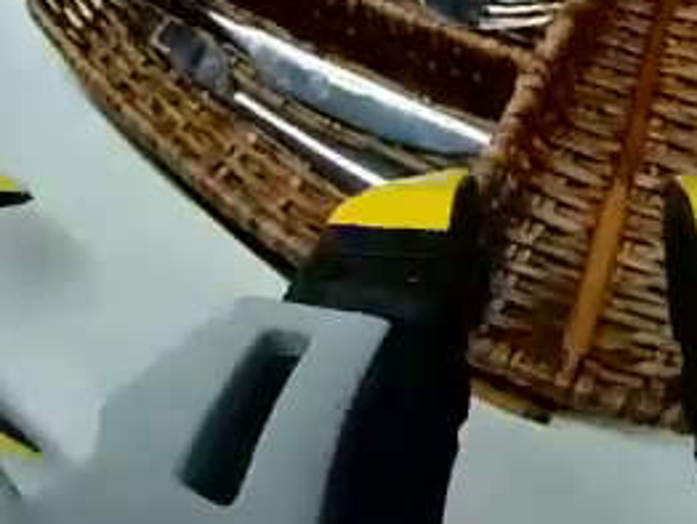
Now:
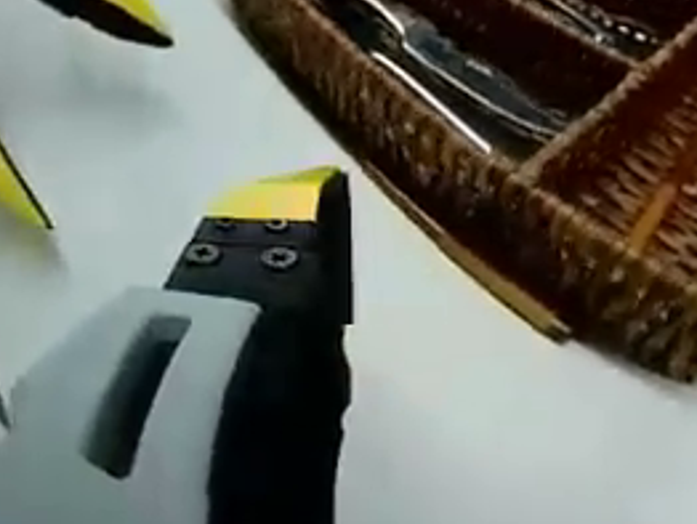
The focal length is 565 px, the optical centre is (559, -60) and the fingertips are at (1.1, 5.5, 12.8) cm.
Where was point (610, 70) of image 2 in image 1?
[496, 66]
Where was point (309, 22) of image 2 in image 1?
[149, 93]
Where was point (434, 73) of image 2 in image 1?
[302, 105]
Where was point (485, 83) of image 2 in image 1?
[359, 106]
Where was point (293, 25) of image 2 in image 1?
[134, 106]
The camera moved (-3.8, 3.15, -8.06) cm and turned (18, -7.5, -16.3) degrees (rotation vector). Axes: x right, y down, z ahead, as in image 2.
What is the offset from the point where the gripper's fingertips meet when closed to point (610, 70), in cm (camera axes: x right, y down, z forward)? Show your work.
In image 1: (496, 66)
Lens distortion: small
Corrected for the turn = (496, 66) rotated by (-18, 7.5, 16.3) degrees = (503, 253)
Parallax in y = 253 - 70 = 183 px
Pixels from centre = 253 - (-60) = 313 px
Depth = (focal length * move down - pixels from centre * move ahead) / parallax = (565 * 3.15 - 313 * (-8.06)) / 183 = (1779.75 - (-2522.78)) / 183 = 4302.53 / 183 = 23.5 cm
Right of the camera = (x - centre x) * depth / focal length = (610 - 559) * 23.5 / 565 = 2.1 cm
Down from the camera = (y - centre y) * depth / focal length = (70 - (-60)) * 23.5 / 565 = 5.4 cm
From the fingertips = (right, down, depth) - fingertips = (2.1, 5.4, 23.5) - (1.1, 5.5, 12.8) = (1.0, -0.1, 10.7) cm
If I closed now, would that point be between the fingertips? no
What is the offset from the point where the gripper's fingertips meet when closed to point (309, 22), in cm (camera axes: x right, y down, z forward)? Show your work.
In image 1: (149, 93)
Lens distortion: too large to triangulate
Depth by eye: about 22.5 cm
Right of the camera: about -10.7 cm
Down from the camera: about 3.6 cm
From the fingertips = (right, down, depth) - fingertips = (-10.7, 3.6, 22.5) - (1.1, 5.5, 12.8) = (-11.8, -1.9, 9.7) cm
If I closed now, would that point be between the fingertips? no
